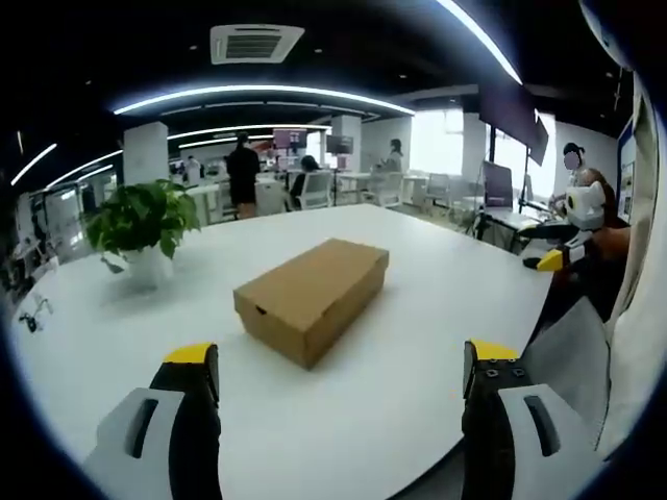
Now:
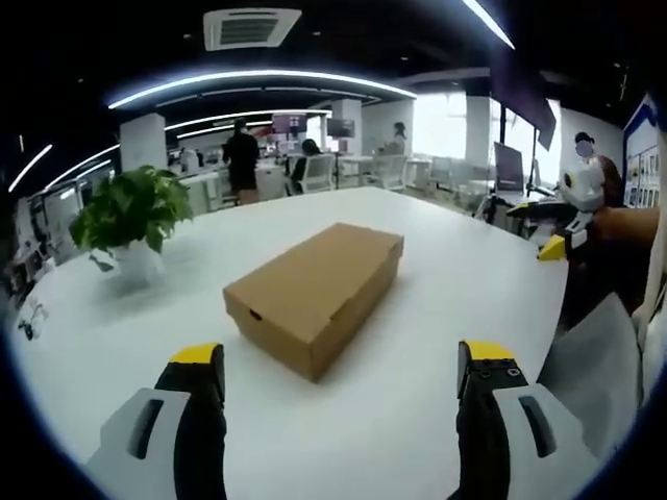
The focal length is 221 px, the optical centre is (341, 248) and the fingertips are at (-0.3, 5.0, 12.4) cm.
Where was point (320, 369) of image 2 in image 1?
[313, 359]
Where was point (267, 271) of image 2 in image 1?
[270, 277]
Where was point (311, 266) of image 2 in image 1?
[307, 273]
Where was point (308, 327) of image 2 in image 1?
[304, 319]
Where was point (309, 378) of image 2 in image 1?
[303, 366]
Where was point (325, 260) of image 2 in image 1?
[320, 270]
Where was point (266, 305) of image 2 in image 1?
[269, 302]
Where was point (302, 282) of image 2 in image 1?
[300, 286]
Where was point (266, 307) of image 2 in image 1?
[269, 304]
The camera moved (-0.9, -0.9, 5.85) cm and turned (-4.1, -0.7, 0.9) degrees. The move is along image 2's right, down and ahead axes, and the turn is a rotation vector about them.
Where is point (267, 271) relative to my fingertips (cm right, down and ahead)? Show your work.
In image 1: (270, 277)
Lens distortion: too large to triangulate
Estimated depth ~ 31.0 cm
Right of the camera ~ -10.9 cm
Down from the camera ~ 3.4 cm
Offset = (right, down, depth) - fingertips = (-10.9, 3.4, 31.0) - (-0.3, 5.0, 12.4) = (-10.6, -1.6, 18.6) cm
Between the fingers? no
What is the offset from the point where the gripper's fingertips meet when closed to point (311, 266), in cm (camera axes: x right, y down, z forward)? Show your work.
In image 1: (307, 273)
Lens distortion: small
Corrected for the turn = (307, 273) rotated by (4.1, 0.7, -0.9) degrees = (310, 258)
Shift in y = 258 - 266 = -8 px, too small to triangulate
Estimated depth ~ 32.5 cm
Right of the camera ~ -4.6 cm
Down from the camera ~ 2.6 cm
Offset = (right, down, depth) - fingertips = (-4.6, 2.6, 32.5) - (-0.3, 5.0, 12.4) = (-4.3, -2.4, 20.1) cm
Between the fingers? no
